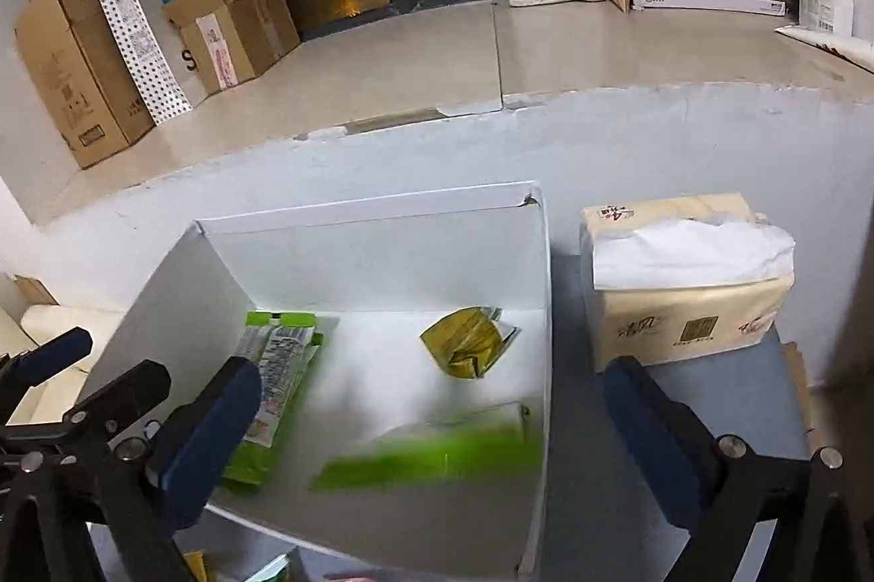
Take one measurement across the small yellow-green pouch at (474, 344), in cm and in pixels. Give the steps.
Actual size ≈ 4.7 cm
Opposite edges: (448, 314), (493, 365)
Size in pixels = √((493 − 448)² + (365 − 314)²) = 68 px
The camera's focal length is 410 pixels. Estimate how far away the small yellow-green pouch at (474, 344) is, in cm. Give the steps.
Distance = focal length × actual size ÷ size in pixels = 410 × 4.7 ÷ 68 = 28.3 cm
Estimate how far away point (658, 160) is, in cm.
31.4
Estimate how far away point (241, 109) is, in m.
0.507
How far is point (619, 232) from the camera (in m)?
0.206
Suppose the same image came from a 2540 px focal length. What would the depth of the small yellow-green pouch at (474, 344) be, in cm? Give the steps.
Distance = focal length × actual size ÷ size in pixels = 2540 × 4.7 ÷ 68 = 175.6 cm
